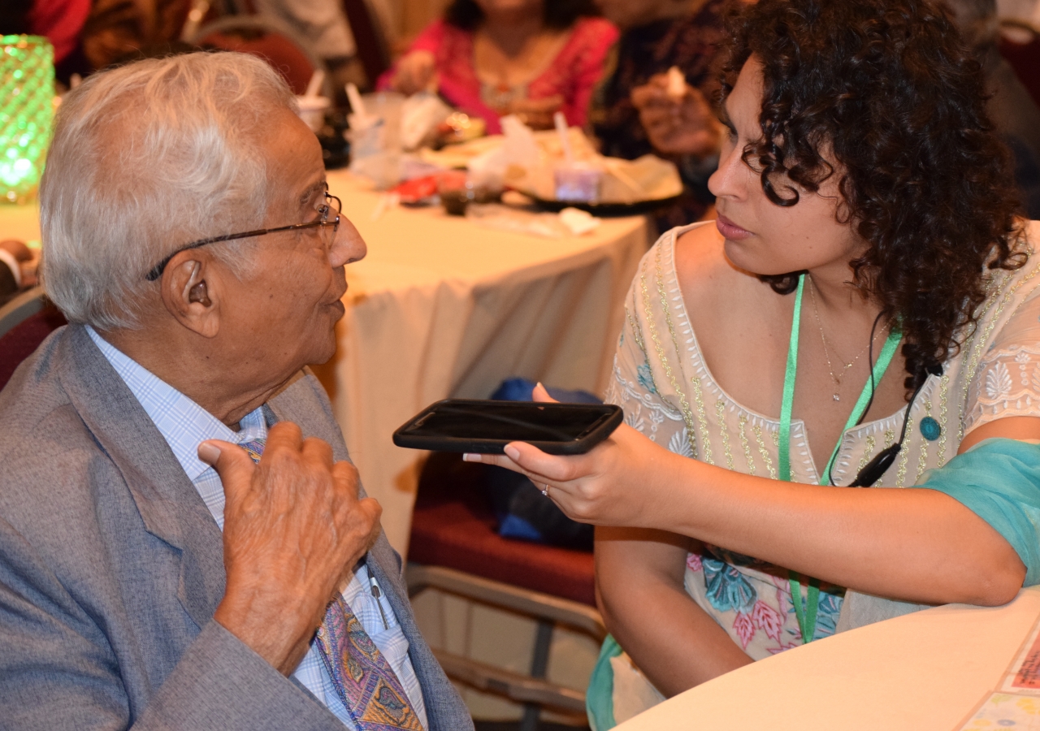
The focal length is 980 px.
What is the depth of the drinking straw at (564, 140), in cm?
283.8
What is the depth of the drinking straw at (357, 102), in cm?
318.4
